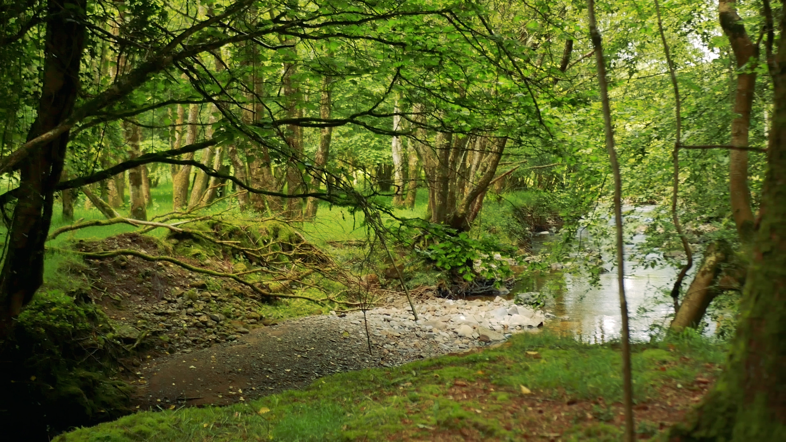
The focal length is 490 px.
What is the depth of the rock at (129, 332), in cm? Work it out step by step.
Endpoints: (115, 332), (140, 332)
Real size: about 37.6 cm
Size in the image = 140 - 115 = 25 px
Depth = focal length * real size / size in the image = 490 * 37.6 / 25 = 737.0 cm
